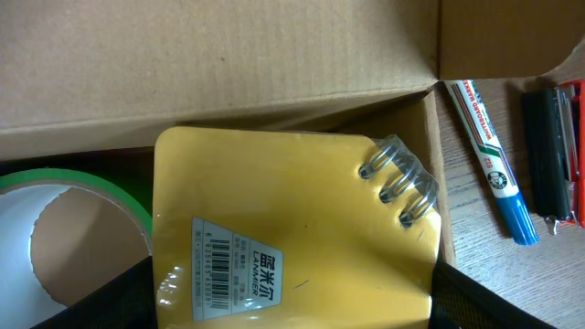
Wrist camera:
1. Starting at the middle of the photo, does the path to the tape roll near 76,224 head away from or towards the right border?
away from
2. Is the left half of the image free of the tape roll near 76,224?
no
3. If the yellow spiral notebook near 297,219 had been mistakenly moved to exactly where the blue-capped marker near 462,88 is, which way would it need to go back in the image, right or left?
left
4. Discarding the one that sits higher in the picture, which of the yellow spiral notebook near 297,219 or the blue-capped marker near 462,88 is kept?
the yellow spiral notebook
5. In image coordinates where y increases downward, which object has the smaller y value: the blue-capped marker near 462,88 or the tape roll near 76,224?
the blue-capped marker
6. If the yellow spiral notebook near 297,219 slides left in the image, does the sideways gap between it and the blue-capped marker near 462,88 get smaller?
no
